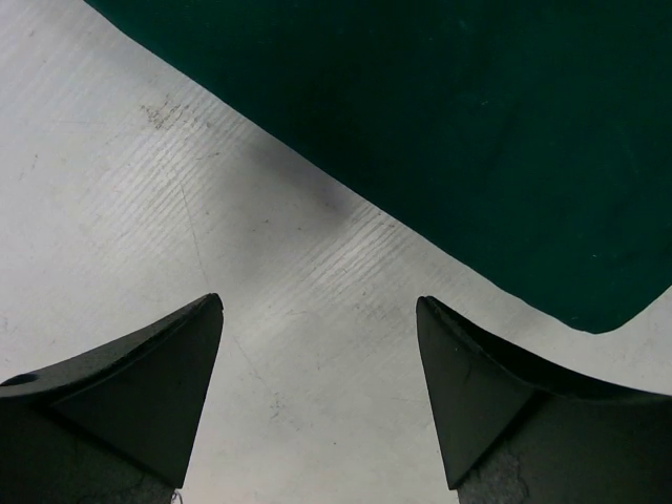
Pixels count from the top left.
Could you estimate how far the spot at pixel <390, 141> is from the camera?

Somewhere near 19.7 centimeters.

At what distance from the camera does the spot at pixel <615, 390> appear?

Estimated at 6.7 centimeters.

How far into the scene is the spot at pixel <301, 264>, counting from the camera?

Its depth is about 21.5 centimeters.

